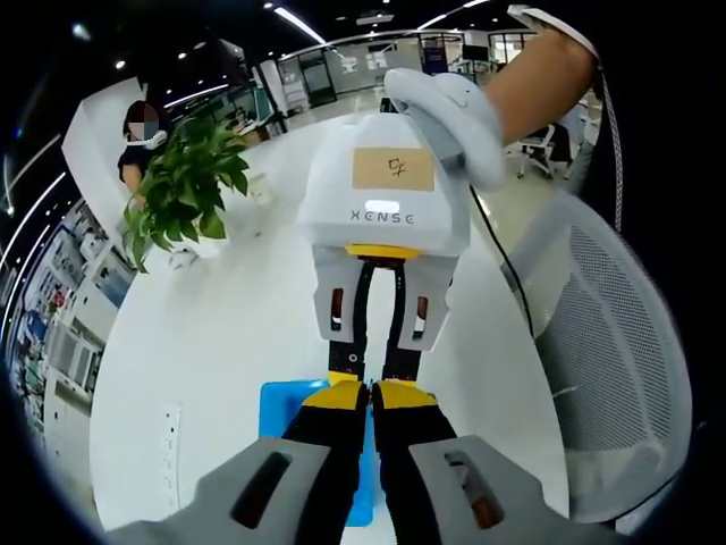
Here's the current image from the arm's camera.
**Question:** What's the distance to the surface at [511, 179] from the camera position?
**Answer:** 1721 millimeters

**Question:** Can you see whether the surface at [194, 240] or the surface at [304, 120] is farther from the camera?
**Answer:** The surface at [304, 120]

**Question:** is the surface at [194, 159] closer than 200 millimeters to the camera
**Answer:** No

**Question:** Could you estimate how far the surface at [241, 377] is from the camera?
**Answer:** 308 millimeters

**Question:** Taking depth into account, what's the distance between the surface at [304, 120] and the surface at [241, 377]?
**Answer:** 4857 millimeters

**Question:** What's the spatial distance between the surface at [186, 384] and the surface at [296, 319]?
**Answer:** 259 millimeters

